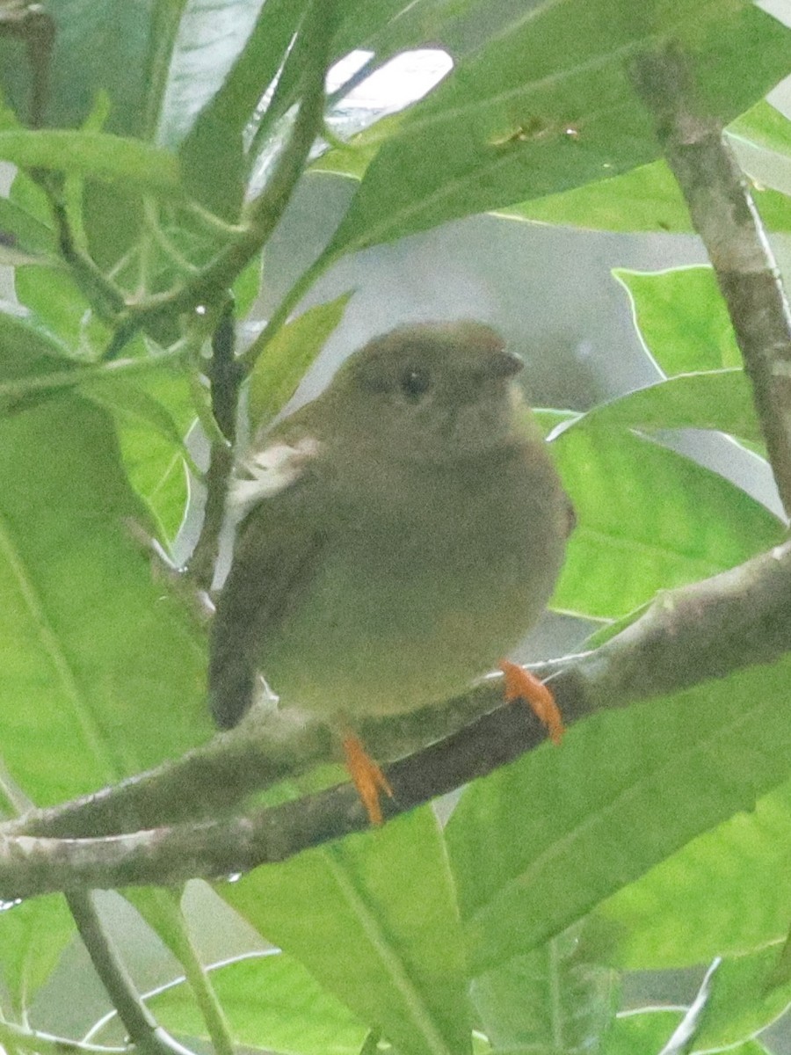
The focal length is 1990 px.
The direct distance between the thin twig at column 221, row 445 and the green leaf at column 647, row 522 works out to 87 mm.
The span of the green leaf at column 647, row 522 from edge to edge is 36 mm.
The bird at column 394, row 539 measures 58 mm across.
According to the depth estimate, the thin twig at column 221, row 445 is 295 mm from the camera.
